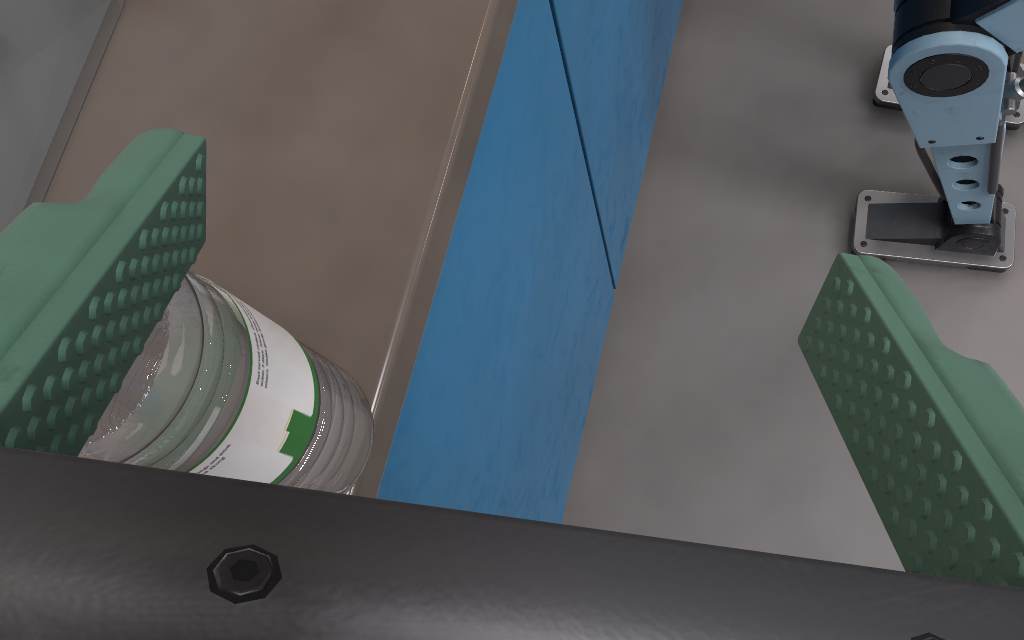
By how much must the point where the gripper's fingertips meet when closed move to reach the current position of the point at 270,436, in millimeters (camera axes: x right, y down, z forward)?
(-75, 48, 110)

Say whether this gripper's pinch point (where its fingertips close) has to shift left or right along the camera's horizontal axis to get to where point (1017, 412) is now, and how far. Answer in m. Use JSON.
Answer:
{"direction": "right", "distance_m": 0.067}

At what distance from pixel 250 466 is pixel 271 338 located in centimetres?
3.9

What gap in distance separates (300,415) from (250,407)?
32mm

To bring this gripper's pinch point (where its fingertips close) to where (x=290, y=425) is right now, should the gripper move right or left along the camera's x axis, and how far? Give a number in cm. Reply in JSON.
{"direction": "left", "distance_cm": 7.1}

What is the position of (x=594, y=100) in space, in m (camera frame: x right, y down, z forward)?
(0.071, -0.190, 0.753)

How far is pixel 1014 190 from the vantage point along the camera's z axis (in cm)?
116.2

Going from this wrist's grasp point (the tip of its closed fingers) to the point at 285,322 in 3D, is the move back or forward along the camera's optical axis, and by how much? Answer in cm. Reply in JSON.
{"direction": "forward", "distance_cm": 21.9}

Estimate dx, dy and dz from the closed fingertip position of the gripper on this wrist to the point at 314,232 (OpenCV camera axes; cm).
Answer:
(-8.8, -2.5, 22.9)

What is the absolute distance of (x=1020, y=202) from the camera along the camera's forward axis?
3.792ft

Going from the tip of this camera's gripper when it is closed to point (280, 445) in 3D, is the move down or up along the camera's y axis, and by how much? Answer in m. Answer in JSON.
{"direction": "down", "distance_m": 0.052}

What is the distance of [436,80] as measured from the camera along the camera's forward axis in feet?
1.289

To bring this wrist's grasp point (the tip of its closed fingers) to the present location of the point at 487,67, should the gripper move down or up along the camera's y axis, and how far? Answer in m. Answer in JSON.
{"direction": "up", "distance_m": 0.103}

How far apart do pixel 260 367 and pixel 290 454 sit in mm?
41

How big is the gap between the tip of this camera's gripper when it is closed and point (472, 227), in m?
0.342

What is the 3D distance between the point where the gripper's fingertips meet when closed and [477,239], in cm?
35.4

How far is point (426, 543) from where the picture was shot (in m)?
0.063

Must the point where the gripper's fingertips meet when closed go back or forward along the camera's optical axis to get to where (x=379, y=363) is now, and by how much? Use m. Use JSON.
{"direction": "forward", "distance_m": 0.206}

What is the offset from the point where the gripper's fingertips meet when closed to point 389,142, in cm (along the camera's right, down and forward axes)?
(-5.7, -6.6, 23.6)

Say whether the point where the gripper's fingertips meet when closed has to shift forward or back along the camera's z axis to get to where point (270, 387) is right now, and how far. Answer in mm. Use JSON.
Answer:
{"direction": "forward", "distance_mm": 104}
